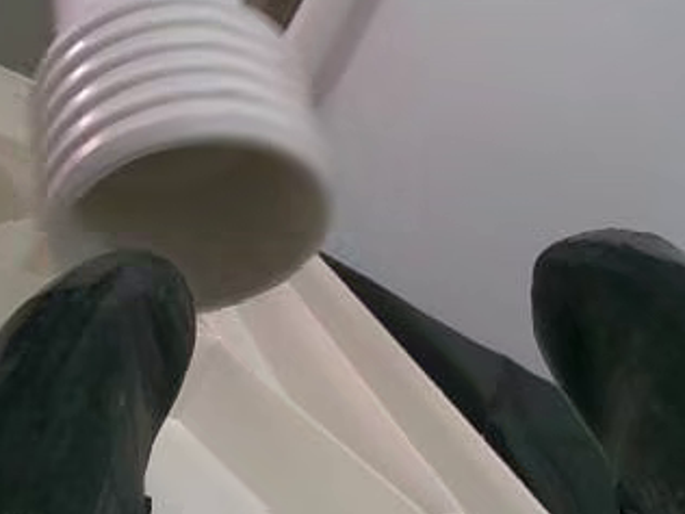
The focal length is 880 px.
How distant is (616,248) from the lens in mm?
94

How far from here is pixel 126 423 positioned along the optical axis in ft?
0.25

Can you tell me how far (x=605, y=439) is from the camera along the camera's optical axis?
3.56 inches

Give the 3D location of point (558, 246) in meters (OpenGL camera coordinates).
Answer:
(0.025, 0.001, -0.103)

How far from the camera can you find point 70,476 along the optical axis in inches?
2.53

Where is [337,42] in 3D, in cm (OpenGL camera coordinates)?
(-0.4, 15.7, -63.3)

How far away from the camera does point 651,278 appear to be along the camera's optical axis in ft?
0.28

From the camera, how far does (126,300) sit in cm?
8.4

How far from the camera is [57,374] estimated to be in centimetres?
7.0

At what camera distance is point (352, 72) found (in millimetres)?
662

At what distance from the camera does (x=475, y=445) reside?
34.4cm

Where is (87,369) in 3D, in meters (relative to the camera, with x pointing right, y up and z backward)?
(-0.021, -0.009, -0.072)
